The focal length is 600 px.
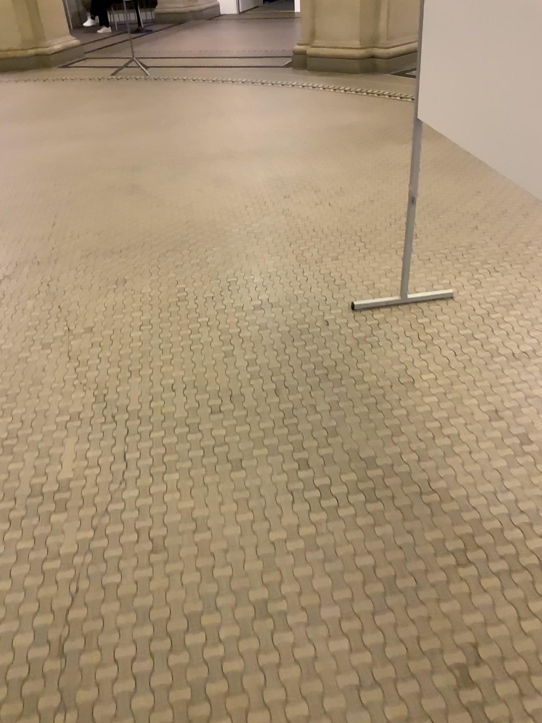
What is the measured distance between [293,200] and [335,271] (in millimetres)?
933

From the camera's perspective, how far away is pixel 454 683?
1242 millimetres

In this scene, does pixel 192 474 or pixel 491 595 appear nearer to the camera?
pixel 491 595

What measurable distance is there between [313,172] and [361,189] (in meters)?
0.44

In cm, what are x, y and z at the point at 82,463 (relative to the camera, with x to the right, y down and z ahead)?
(-58, 34, 184)

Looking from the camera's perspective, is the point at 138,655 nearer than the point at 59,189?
Yes

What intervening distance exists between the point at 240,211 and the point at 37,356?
1.55 m

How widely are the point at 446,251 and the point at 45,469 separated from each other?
79.7 inches

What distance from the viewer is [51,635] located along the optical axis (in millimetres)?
1392

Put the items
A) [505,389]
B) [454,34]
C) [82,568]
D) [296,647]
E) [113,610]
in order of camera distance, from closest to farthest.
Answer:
[296,647], [113,610], [82,568], [454,34], [505,389]

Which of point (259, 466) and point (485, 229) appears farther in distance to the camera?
point (485, 229)

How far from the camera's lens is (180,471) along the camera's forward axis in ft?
5.86

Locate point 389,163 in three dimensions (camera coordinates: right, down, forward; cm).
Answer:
(80, -127, 402)

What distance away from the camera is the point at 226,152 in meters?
4.39

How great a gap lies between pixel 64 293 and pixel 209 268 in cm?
67

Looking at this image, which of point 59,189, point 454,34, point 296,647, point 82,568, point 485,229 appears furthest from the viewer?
point 59,189

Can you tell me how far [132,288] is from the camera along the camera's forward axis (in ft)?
9.02

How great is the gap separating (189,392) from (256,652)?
967mm

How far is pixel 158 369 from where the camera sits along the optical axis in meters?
2.21

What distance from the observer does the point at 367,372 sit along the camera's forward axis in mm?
2121

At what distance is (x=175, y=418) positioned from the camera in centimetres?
199

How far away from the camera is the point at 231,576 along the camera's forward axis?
1483 mm

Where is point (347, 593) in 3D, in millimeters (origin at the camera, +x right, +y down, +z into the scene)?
(185, 570, 1427)
